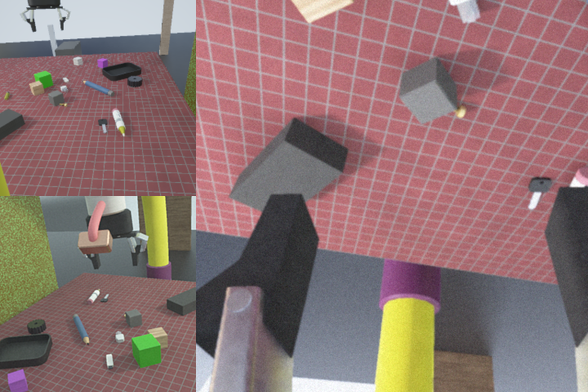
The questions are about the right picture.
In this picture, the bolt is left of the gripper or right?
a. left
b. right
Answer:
b. right
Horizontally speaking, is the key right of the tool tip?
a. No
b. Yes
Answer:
b. Yes
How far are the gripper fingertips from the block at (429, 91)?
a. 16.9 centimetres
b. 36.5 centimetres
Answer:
a. 16.9 centimetres
